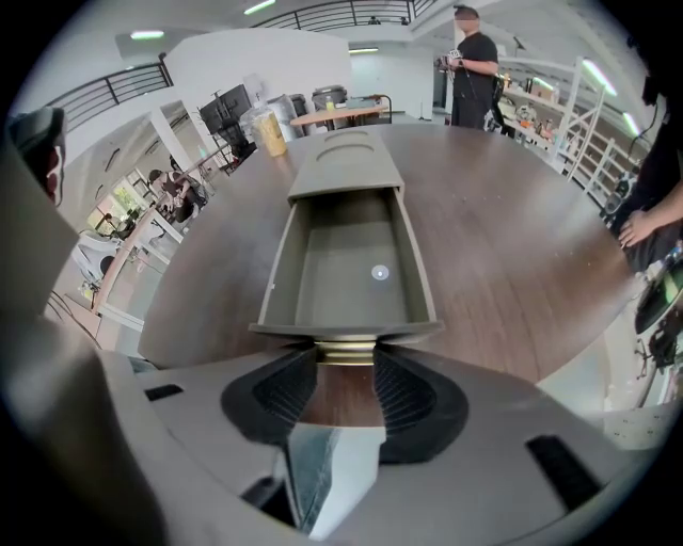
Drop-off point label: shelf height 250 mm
which is deeper the brass drawer handle @ (344, 350) or the spot at (473, 223)
The spot at (473, 223).

Give the depth of the spot at (199, 247) relative to the camera.
About 289 mm.

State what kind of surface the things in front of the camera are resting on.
a brown wooden table

I'd like the distance from the camera to the spot at (289, 166).
About 377 mm.

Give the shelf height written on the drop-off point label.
250 mm

How much more depth does the spot at (271, 251) have than the spot at (448, 225)?
About 47 mm.

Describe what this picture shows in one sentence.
A gripper with black fingers holds the gold-coloured handle of an open, empty grey drawer on a brown table, with people in the room beyond.

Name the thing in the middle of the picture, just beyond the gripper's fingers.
an open grey drawer

